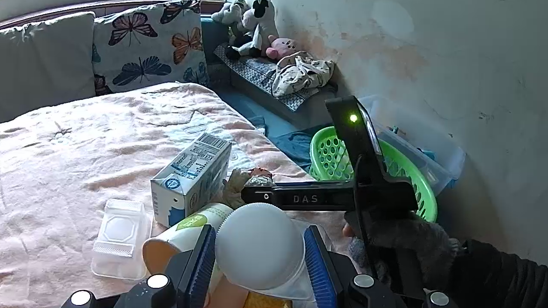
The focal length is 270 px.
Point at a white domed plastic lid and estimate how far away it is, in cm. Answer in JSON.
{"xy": [259, 244], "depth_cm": 10.7}
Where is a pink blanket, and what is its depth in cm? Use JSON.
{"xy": [38, 176], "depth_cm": 27.8}
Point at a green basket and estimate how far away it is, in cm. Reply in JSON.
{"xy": [328, 155], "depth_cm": 54.2}
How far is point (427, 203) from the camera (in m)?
0.427
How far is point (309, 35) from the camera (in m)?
1.206
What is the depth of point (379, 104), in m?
1.001
